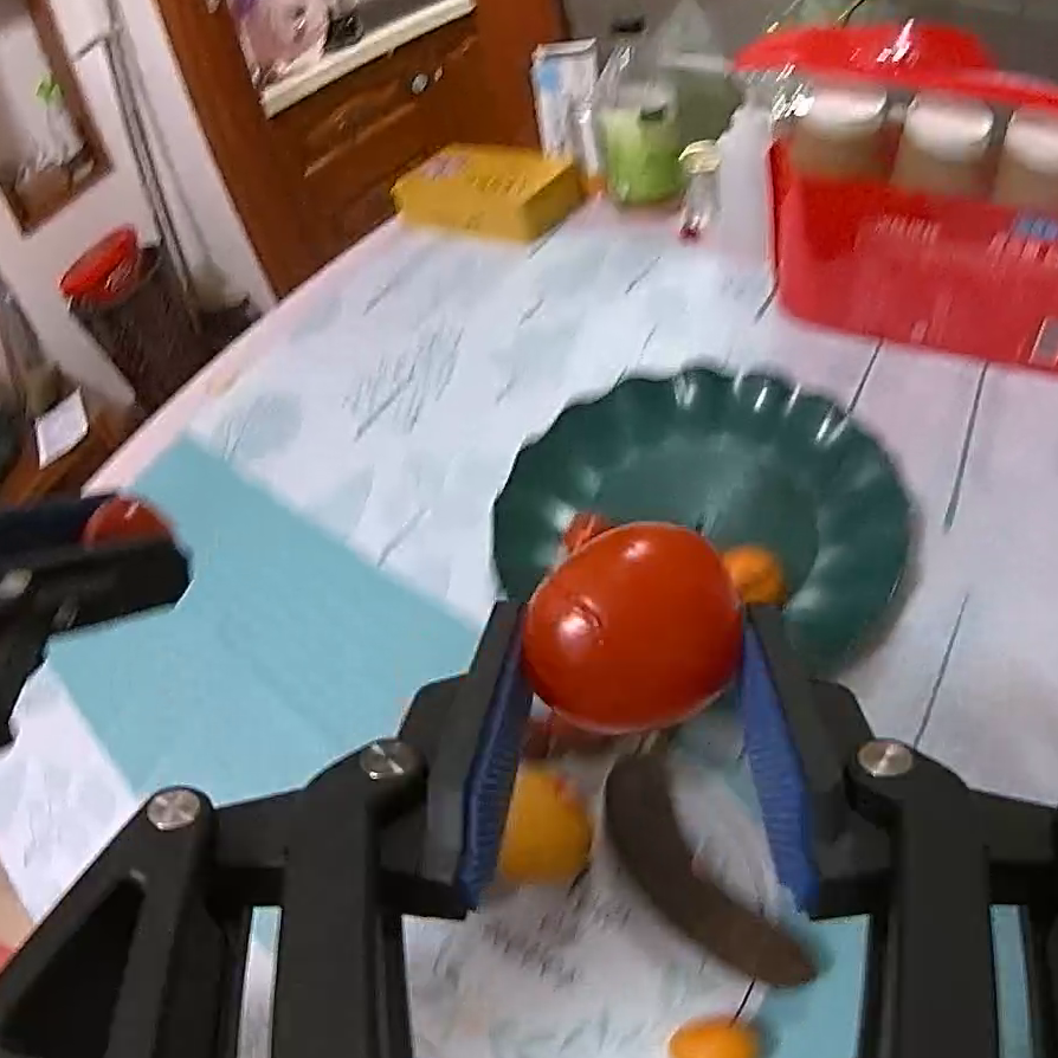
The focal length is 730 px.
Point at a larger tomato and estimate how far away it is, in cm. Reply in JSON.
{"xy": [632, 630], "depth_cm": 10.4}
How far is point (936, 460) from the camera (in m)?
0.446
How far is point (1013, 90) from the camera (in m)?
0.358
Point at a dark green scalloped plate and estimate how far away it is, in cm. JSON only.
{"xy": [744, 458], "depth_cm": 45.9}
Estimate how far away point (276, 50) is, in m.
1.234
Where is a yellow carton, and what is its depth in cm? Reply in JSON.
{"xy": [495, 192], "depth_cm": 66.7}
